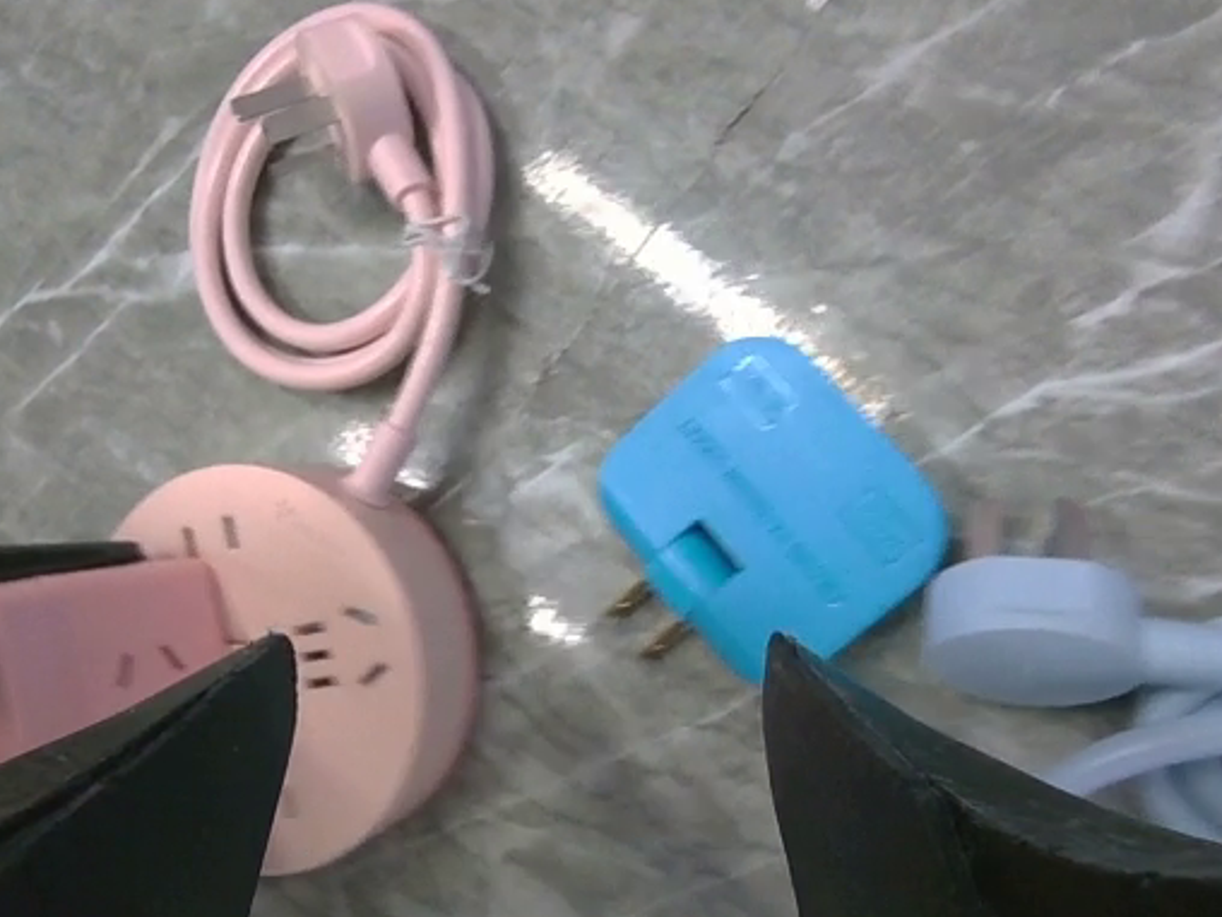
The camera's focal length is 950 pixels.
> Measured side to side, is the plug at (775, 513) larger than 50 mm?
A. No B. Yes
B.
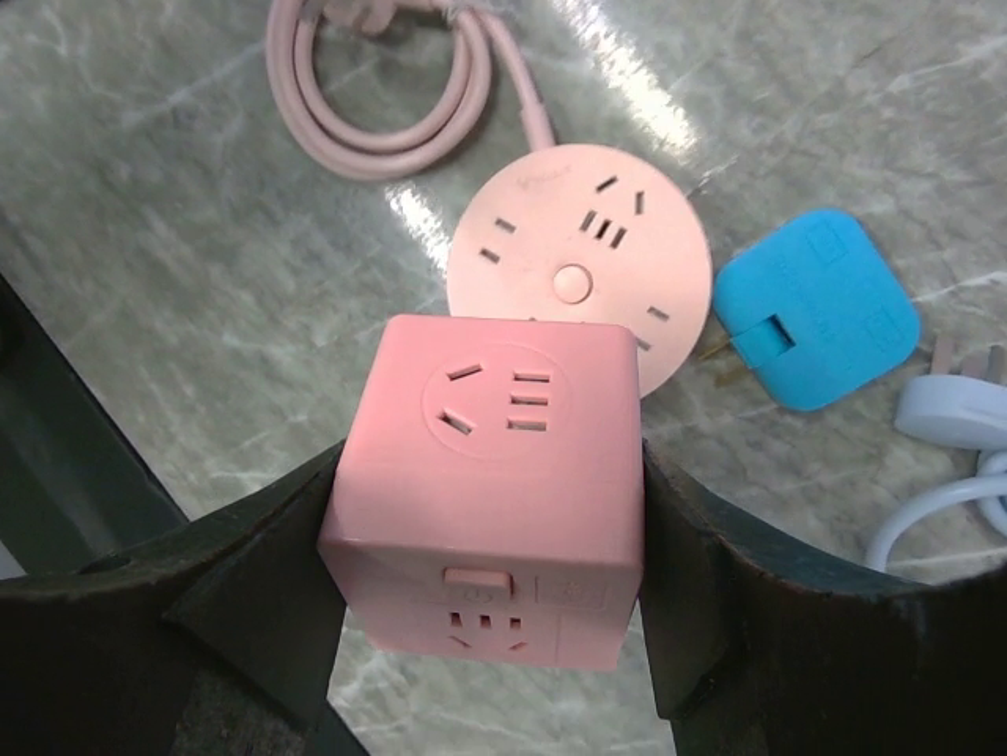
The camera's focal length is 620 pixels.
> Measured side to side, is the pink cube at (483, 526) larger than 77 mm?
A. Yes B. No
B.
